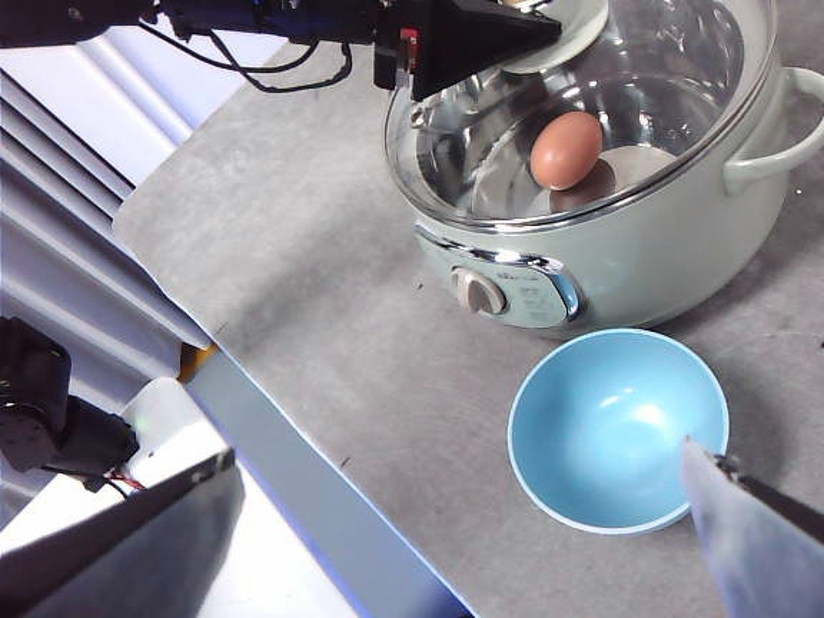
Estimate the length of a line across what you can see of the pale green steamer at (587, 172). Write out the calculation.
Physical size ≈ 21.8 cm
Opposite edges: (431, 262), (780, 63)
Apparent size = √((780 - 431)² + (262 - 63)²) = 402 px
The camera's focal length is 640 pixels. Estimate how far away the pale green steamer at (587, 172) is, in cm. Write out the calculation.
Depth = focal length · physical size / apparent size = 640 · 21.8 / 402 = 34.7 cm
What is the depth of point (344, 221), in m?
0.621
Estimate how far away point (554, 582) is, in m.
0.378
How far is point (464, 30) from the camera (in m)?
0.367
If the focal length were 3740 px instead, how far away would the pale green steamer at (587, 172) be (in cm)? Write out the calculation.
Depth = focal length · physical size / apparent size = 3740 · 21.8 / 402 = 202.8 cm
